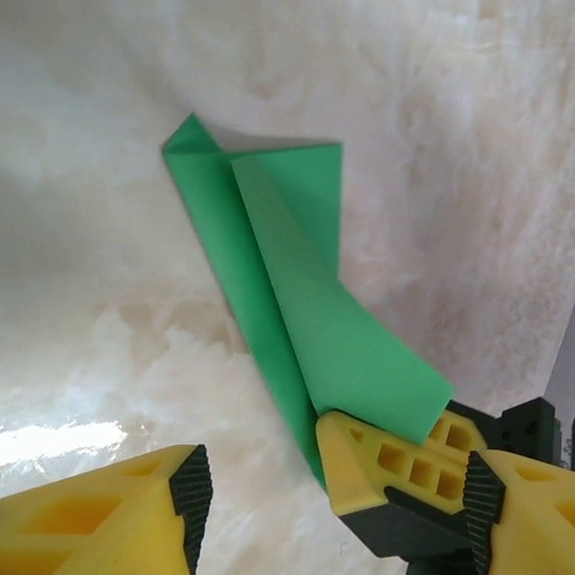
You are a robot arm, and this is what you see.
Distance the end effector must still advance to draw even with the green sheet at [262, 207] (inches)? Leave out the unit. 3.0
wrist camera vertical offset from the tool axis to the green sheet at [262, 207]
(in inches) up 1.2
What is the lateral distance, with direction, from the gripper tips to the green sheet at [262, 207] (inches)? left 0.9
